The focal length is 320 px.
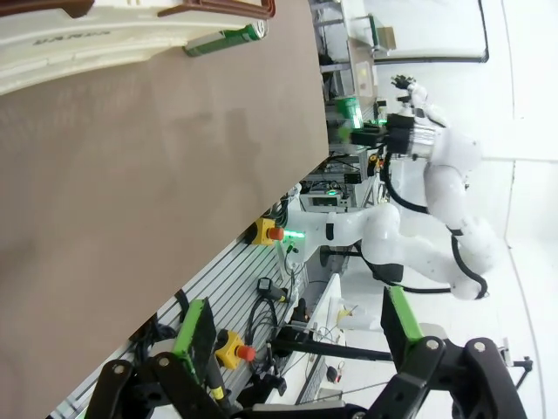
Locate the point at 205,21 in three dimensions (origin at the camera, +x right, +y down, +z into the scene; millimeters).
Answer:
(-66, -172, 240)

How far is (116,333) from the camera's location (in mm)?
360

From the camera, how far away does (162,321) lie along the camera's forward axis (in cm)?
62.3

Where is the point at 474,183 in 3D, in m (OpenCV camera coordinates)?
(2.580, -0.405, 3.623)

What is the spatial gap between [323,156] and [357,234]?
29.4cm

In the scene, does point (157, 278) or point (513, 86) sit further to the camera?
point (513, 86)

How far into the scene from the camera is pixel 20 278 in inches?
9.66

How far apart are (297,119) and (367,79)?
204.6 cm

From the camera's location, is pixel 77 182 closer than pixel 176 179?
Yes

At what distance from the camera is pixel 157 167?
0.428 m

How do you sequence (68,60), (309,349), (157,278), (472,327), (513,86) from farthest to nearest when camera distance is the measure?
1. (513,86)
2. (472,327)
3. (309,349)
4. (157,278)
5. (68,60)

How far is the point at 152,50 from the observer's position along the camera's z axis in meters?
0.338

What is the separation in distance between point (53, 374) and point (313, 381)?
1.141 metres

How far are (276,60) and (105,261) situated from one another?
634mm

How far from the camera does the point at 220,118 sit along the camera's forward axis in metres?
0.555

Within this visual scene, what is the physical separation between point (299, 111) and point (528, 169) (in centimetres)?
390.5

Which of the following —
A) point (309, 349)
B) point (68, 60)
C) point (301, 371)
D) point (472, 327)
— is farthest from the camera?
point (472, 327)

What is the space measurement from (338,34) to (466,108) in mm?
1845

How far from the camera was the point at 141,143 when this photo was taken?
0.399 m

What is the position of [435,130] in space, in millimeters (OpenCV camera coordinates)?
(350, -188, 635)

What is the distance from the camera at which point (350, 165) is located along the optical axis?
2.886 m

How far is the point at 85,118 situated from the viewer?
314mm

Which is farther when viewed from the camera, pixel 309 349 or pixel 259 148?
pixel 309 349
